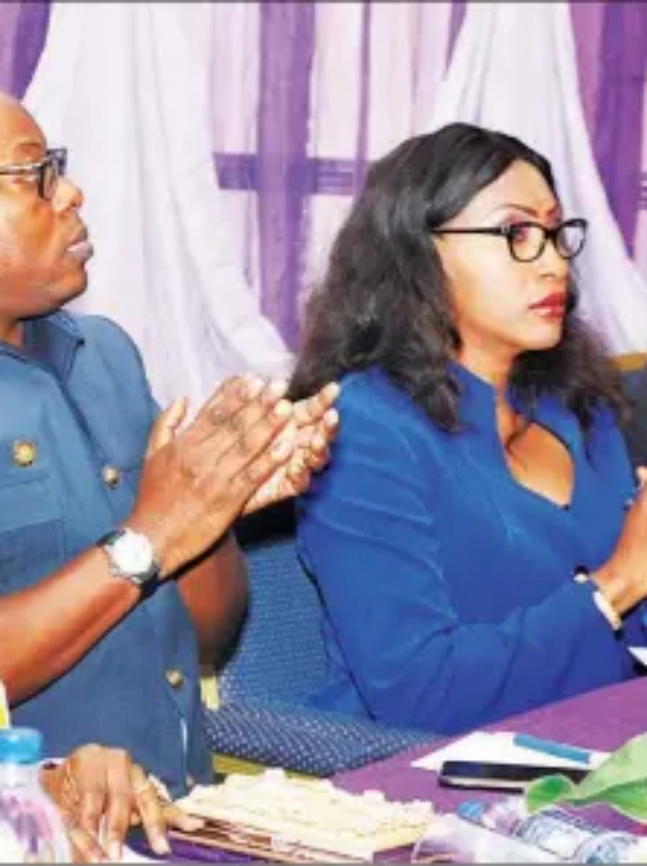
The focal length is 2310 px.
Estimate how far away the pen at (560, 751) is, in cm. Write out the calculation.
Opposite edges: (513, 739), (594, 759)
Physical size parallel to the image plane ≈ 8.5 cm
Size in the image = √((594 - 513)² + (759 - 739)²) = 83 px
Distance = focal length × physical size / size in the image = 2310 × 8.5 / 83 = 236.6 cm
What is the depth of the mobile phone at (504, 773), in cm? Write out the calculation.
Opposite edges: (438, 773), (582, 780)
Physical size parallel to the image plane ≈ 13.9 cm
Size in the image = √((582 - 438)² + (780 - 773)²) = 144 px
Distance = focal length × physical size / size in the image = 2310 × 13.9 / 144 = 223.0 cm
